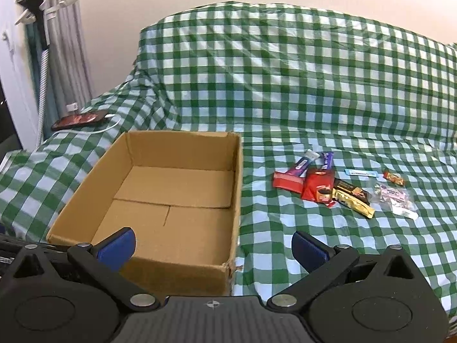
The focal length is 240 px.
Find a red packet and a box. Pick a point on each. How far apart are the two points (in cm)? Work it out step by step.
Red packet: at (284, 181), depth ≈ 56.9 cm
Box: at (168, 185), depth ≈ 54.7 cm
Difference in the image plane ≈ 27.5 cm
Depth difference = 56.9 - 54.7 = 2.2 cm
Total distance = √(difference in the image plane² + depth difference²) = √(27.5² + 2.2²) = 27.6 cm
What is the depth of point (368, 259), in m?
0.075
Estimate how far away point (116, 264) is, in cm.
10.4
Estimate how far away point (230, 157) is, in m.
0.568
